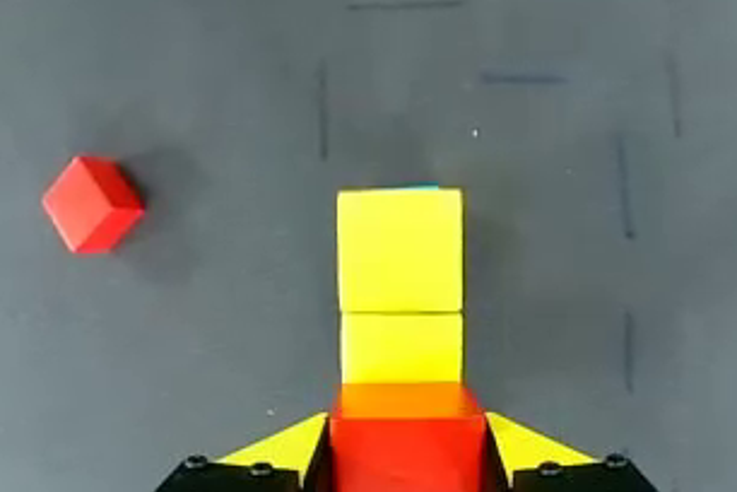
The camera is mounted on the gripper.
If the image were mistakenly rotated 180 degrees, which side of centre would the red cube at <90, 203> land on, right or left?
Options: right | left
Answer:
right
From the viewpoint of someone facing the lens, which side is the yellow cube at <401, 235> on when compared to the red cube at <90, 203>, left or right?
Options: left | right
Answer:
left
